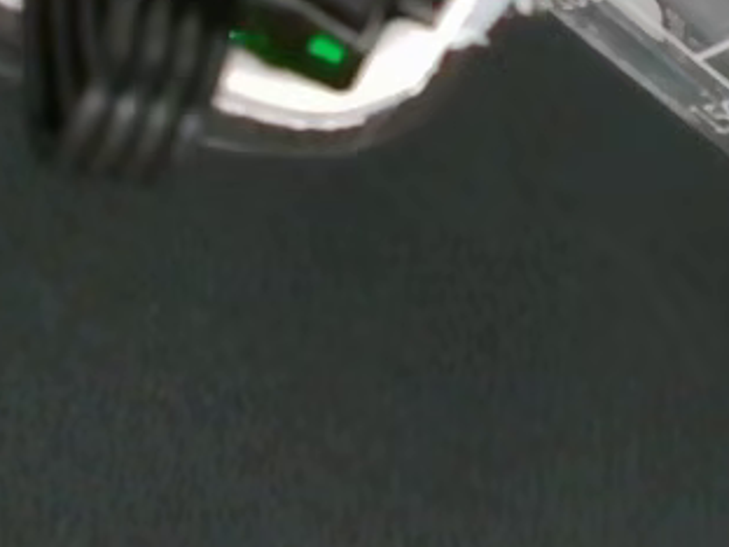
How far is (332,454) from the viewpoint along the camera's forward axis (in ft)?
0.978

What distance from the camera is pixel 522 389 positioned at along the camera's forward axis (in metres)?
0.312

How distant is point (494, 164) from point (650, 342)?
5.9cm

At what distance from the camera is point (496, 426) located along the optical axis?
31.1 centimetres

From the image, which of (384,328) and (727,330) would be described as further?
(727,330)

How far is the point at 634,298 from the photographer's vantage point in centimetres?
31.8

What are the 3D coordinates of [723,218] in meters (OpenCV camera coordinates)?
(0.082, -0.012, 0.322)

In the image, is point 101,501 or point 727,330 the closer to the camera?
point 101,501

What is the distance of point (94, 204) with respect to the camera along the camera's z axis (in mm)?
270

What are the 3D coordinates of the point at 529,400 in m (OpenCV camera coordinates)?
(0.036, 0.028, 0.313)

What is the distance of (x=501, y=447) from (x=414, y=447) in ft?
0.068

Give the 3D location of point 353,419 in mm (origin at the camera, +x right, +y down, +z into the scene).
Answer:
(-2, 30, 298)

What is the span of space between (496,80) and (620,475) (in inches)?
3.80

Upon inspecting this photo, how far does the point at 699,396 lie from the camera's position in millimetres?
329

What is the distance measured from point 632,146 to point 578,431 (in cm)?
6.5

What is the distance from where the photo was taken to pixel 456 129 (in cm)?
29.4

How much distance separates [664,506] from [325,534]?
0.083 m

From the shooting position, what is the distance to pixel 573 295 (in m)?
0.312

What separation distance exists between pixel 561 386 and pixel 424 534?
44mm

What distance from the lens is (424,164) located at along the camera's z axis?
0.293 meters
